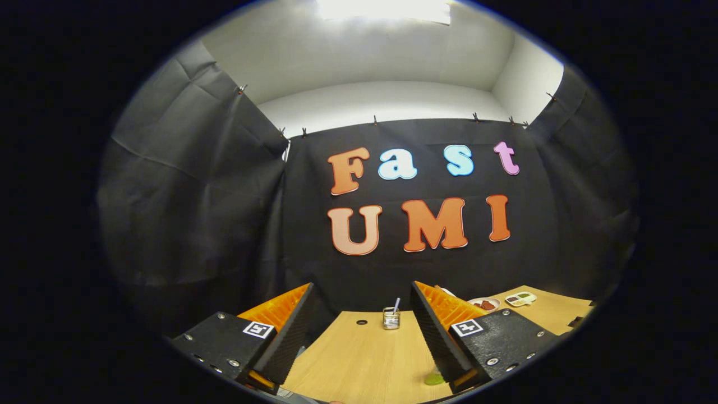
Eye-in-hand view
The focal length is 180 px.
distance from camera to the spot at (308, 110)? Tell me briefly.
Approximately 209.3 cm.
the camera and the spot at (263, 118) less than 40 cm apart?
No.
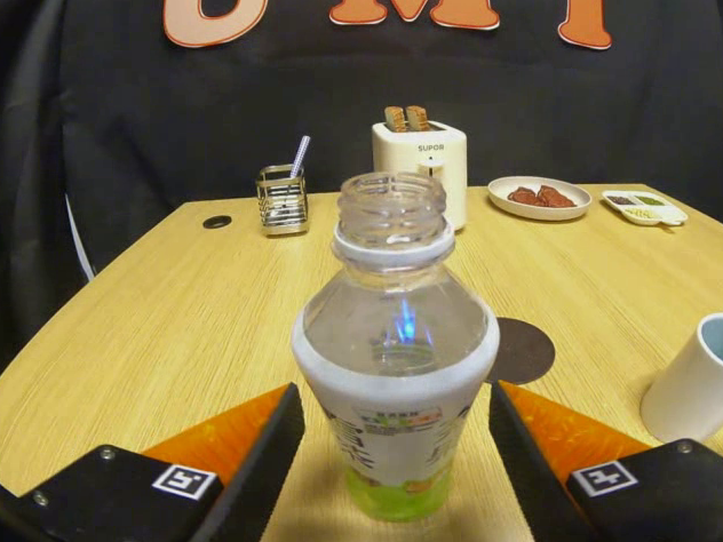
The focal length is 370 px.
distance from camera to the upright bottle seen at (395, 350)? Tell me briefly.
Approximately 10.6 cm.
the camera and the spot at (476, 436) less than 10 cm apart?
No.
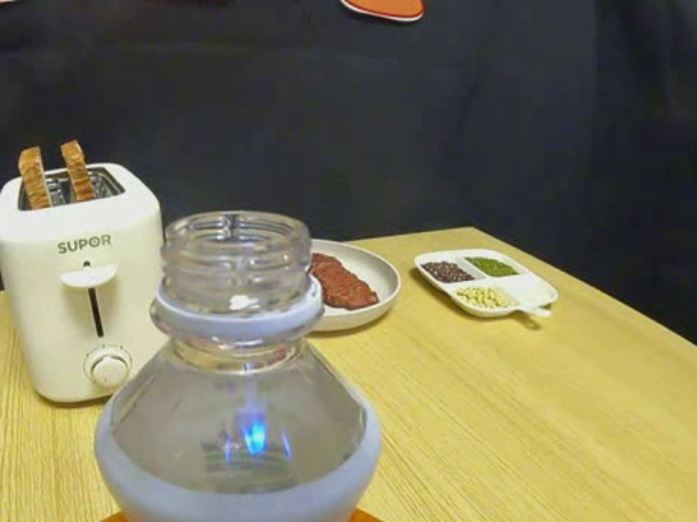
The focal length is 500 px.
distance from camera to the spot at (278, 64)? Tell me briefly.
Approximately 62.1 cm.
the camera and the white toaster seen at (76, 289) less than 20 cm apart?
No.
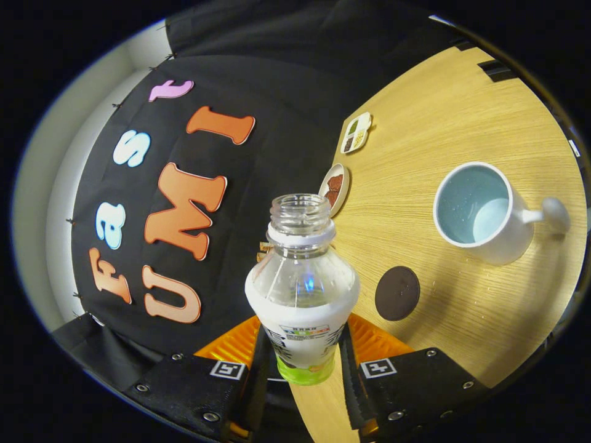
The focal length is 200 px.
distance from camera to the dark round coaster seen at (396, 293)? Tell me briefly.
Approximately 29.3 cm.
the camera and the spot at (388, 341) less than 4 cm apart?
No.
